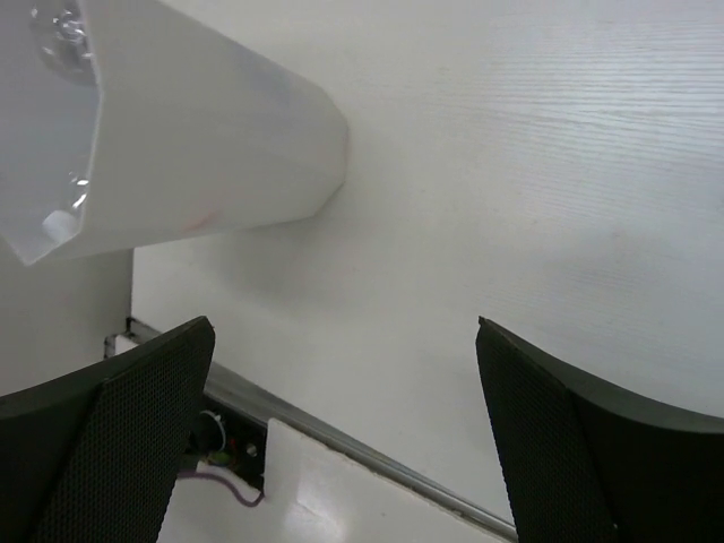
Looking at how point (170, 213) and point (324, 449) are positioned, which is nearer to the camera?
point (170, 213)

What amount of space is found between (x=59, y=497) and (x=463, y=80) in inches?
17.09

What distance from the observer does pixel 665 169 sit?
33.8cm

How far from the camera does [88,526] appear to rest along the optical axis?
0.084m

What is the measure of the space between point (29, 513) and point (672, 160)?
0.413 metres

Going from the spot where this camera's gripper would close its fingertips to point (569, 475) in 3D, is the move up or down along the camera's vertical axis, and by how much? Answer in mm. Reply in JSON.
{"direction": "down", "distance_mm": 21}

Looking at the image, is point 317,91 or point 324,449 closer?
point 317,91

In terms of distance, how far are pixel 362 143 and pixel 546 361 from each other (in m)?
0.416

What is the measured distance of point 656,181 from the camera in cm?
34.3

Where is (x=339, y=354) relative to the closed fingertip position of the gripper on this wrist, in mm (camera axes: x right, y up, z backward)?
(-21, -76, -388)

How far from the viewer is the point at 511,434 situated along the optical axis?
0.115 meters

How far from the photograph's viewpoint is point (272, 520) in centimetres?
63.2

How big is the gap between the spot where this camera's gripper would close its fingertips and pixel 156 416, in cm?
6.3

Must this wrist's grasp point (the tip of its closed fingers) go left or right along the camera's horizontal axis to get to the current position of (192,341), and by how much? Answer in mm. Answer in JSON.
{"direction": "left", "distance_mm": 45}

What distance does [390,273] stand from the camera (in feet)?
1.591

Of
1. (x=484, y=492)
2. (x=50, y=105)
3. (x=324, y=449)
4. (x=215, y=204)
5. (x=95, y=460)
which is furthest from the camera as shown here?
(x=324, y=449)

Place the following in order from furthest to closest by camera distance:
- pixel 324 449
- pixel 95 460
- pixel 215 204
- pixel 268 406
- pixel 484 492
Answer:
pixel 268 406 → pixel 324 449 → pixel 484 492 → pixel 215 204 → pixel 95 460

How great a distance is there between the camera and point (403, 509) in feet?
1.655

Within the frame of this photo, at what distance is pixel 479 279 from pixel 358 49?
0.914 ft

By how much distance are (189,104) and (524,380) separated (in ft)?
0.919

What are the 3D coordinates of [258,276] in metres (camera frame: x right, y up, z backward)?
(-0.140, 0.002, -0.598)

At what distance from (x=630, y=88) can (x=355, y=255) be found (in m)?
0.299

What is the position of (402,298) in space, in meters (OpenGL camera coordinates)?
(0.043, -0.021, -0.480)

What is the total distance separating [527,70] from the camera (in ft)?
1.260

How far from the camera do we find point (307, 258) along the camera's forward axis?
1.800 ft

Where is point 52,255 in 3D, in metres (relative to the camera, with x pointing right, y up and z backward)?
(-0.214, 0.016, -0.302)

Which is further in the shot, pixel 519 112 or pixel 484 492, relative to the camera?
pixel 484 492
